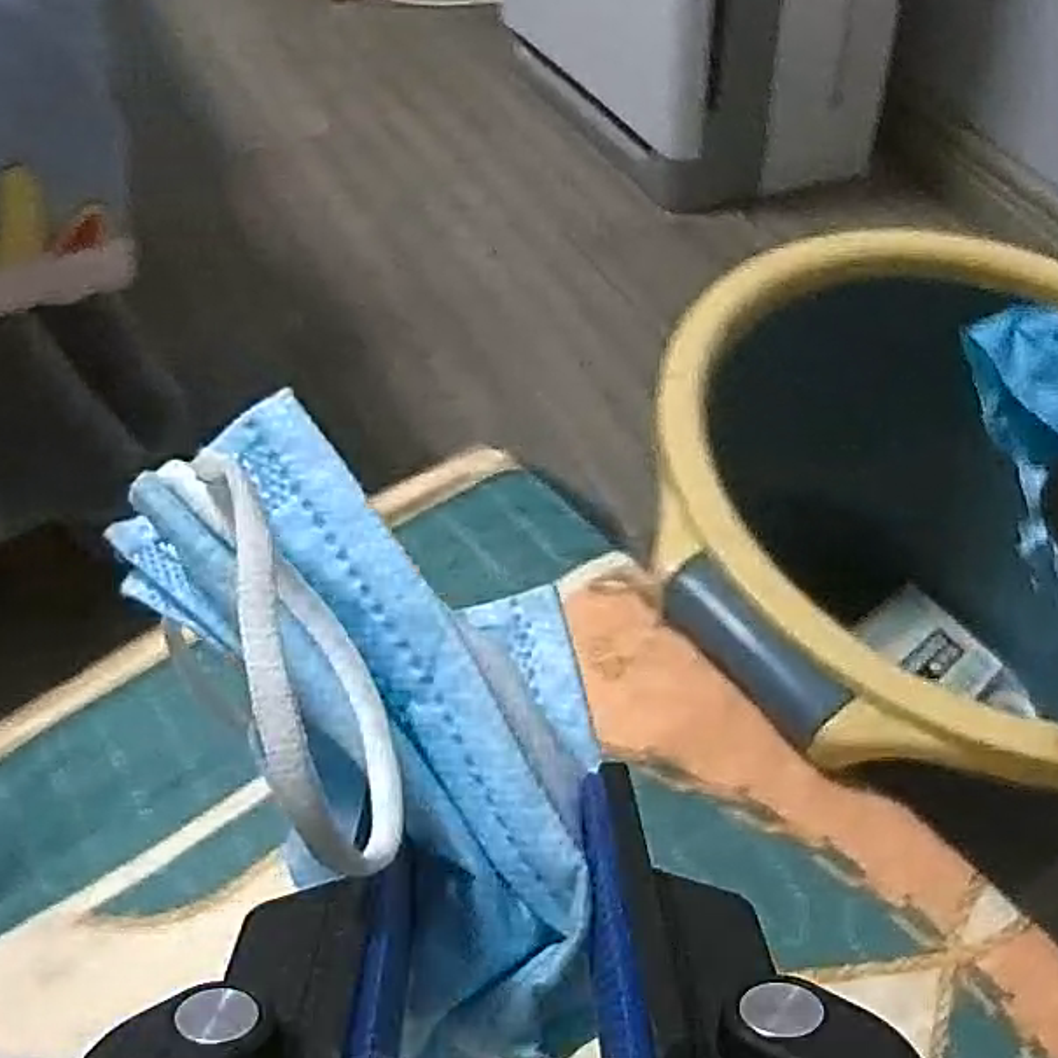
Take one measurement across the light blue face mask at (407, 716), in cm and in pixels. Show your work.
Physical size: about 8.3 cm
Edges: (244, 414), (584, 1042)
Size in the image = sqrt((584 - 244)^2 + (1042 - 414)^2) = 714 px
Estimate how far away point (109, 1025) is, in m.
0.26
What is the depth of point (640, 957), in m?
0.08
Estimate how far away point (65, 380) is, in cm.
50.3
